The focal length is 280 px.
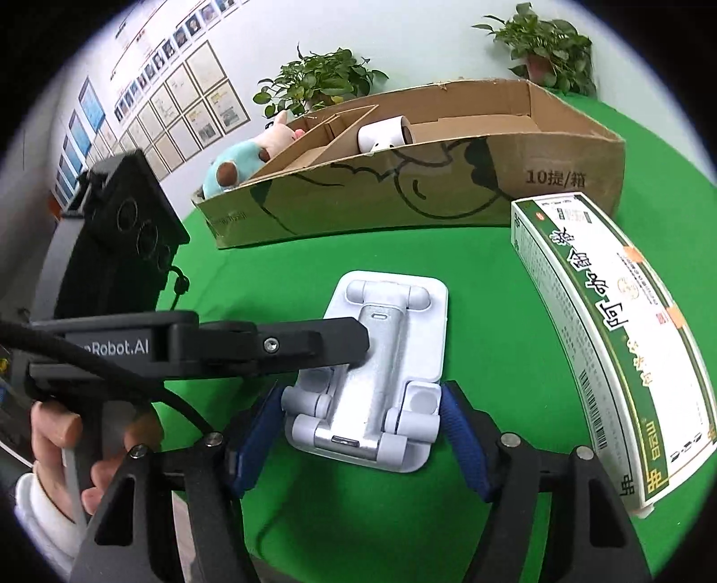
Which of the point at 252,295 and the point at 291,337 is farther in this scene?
the point at 252,295

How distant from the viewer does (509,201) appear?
0.544ft

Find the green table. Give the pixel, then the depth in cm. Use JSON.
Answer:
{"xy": [471, 269], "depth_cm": 17.1}

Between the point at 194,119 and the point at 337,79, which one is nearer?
the point at 337,79

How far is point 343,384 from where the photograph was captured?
4.47 inches

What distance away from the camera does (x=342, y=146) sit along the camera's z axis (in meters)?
0.253

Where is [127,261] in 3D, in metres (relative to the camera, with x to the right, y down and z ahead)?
(-0.124, -0.025, 0.105)

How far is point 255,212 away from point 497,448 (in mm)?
267

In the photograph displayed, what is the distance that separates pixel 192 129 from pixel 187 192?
0.613 m

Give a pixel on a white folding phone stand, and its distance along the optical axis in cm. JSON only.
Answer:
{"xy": [395, 359], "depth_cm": 12.2}

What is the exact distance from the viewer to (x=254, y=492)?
120mm

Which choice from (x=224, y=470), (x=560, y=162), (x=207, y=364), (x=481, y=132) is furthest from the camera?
(x=481, y=132)

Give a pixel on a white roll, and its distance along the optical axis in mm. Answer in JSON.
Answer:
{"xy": [386, 135], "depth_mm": 264}

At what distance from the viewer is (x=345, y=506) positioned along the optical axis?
0.105 meters

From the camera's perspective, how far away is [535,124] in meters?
0.296

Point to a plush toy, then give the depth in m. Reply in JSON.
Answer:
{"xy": [242, 162], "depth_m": 0.254}

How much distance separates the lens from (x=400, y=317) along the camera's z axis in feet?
0.436

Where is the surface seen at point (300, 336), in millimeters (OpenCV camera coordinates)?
(-22, 10, 101)

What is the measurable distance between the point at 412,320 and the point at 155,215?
0.536ft

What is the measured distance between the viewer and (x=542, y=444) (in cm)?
9.4

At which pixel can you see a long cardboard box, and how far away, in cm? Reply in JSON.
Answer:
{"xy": [448, 189], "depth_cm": 17.6}

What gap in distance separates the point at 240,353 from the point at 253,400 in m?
0.089
